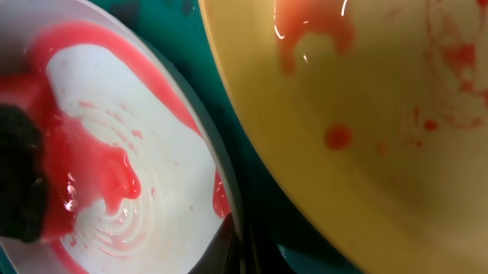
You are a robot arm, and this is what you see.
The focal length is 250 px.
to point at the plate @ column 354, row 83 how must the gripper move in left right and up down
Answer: That's 0.033 metres right and 0.055 metres up.
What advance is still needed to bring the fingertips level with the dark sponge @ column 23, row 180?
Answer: Close to 0.048 metres.
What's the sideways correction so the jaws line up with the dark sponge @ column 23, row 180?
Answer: About 0.129 metres left, I think.
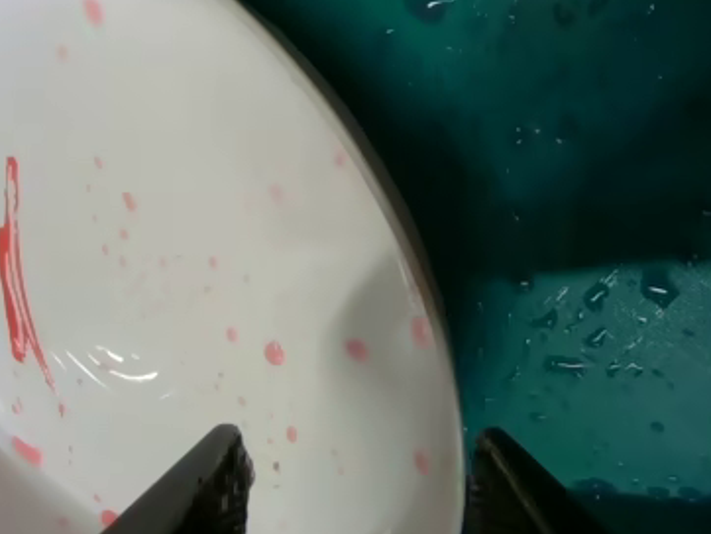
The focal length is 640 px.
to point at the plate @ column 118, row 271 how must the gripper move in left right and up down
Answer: That's 0.052 metres left and 0.005 metres up.
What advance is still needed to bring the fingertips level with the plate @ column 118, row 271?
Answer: Close to 0.051 metres.
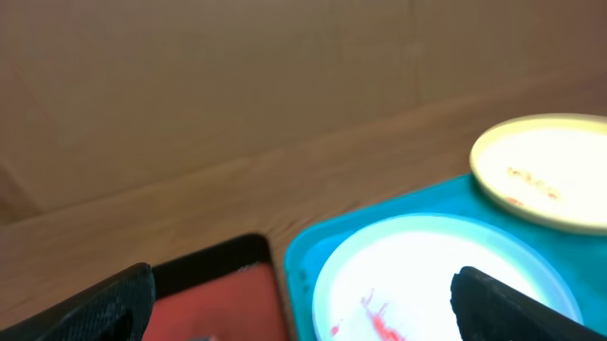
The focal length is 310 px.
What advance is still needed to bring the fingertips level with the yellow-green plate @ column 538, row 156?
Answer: Close to 0.266 metres.
